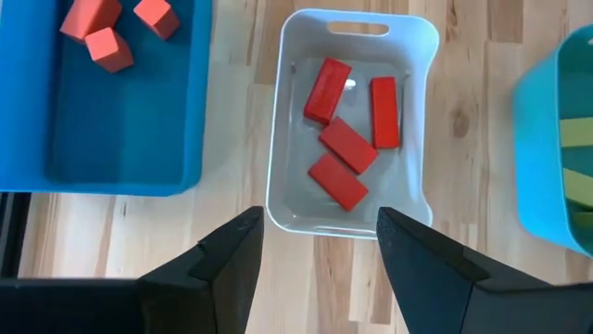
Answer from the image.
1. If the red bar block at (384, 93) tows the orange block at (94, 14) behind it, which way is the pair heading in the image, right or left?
Right
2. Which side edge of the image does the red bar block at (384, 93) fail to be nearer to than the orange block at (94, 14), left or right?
Left
